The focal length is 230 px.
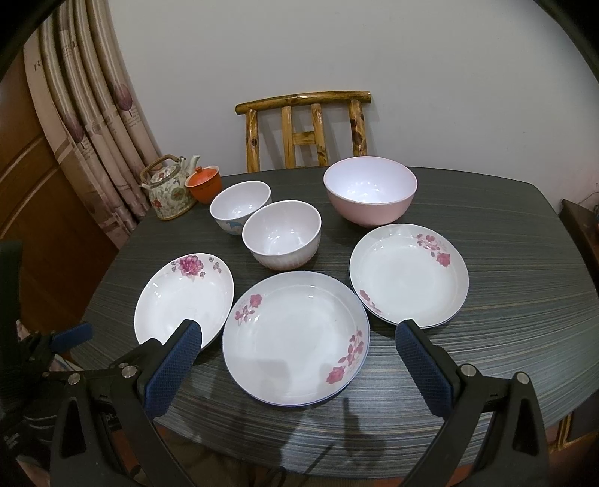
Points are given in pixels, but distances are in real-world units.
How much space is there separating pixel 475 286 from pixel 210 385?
38.8 cm

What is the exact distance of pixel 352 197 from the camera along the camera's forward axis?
383mm

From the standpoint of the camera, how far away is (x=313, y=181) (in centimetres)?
49.9

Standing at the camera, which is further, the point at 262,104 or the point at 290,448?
the point at 262,104

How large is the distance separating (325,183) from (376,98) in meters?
0.408

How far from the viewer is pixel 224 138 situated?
0.728 metres

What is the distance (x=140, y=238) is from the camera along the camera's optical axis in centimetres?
48.7

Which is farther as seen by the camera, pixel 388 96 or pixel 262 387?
pixel 388 96

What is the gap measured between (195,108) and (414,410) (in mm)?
960

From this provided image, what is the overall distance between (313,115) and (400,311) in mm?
557

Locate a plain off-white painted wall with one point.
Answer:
(412, 67)

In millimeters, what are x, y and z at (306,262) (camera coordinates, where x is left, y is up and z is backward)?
(-12, -14, -347)

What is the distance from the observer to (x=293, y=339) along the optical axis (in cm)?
26.4

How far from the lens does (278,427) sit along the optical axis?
0.199 metres

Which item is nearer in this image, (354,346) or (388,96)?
(354,346)

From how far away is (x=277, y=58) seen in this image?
1.569 ft

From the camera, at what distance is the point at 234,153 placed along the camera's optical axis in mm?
769

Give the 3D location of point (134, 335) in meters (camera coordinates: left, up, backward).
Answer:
(0.278, -0.138, -0.302)
